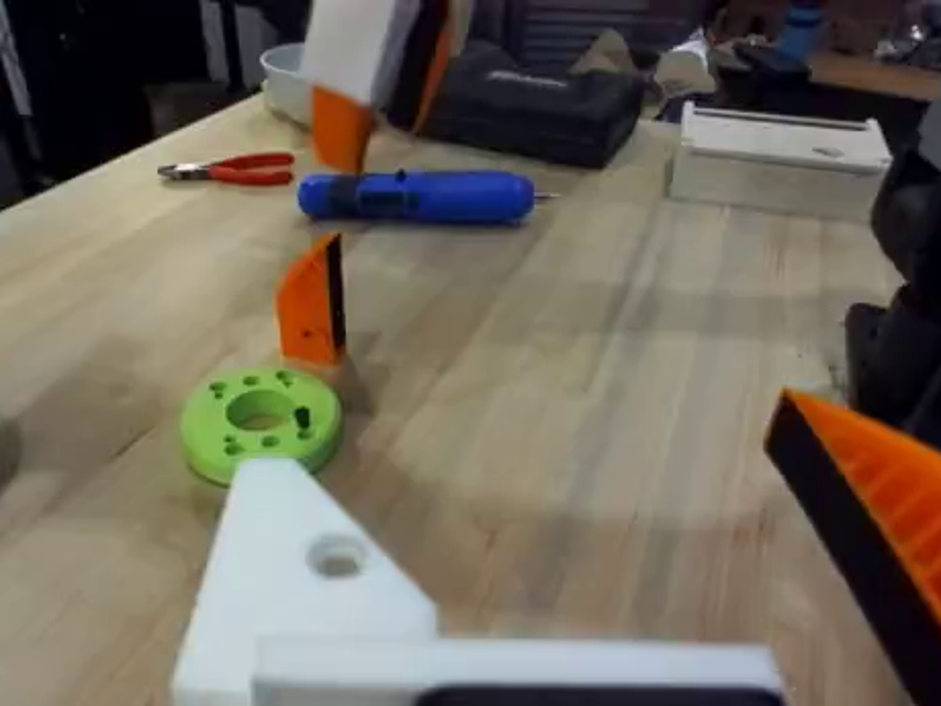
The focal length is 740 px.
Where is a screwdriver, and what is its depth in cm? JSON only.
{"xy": [483, 197], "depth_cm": 63.8}
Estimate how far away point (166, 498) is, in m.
0.39
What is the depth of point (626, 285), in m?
0.59
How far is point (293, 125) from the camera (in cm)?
87.9
